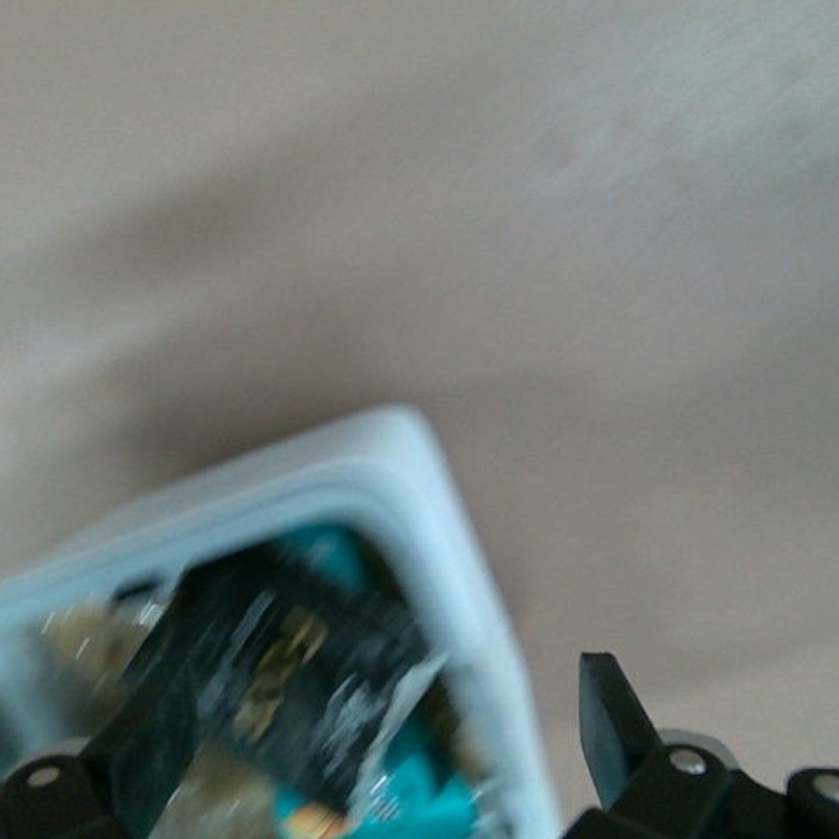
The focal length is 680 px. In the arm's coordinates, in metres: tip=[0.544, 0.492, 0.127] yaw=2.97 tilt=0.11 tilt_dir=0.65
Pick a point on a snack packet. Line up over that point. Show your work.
Snack packet: pixel (278, 675)
Where the gripper would land: (390, 658)
Error right in the picture ≈ -0.028 m
Error up in the picture ≈ -0.003 m
Picture right, in the arm's axes = (cos(yaw), sin(yaw)) = (cos(2.97), sin(2.97)) = (-0.985, 0.171)
Picture up, in the arm's axes = (-sin(yaw), cos(yaw)) = (-0.171, -0.985)
Move = error right × picture right + error up × picture up = -0.028 × (-0.985, 0.171) + (-0.003) × (-0.171, -0.985) = (0.028, -0.002) m
Goal = tip + move = (0.544, 0.492) + (0.028, -0.002) = (0.572, 0.490) m
Length of the move = √(0.028² + (-0.002)²) = 0.028 m
Already lined up (within 0.02 m)? 0.028 ≥ 0.02, so no
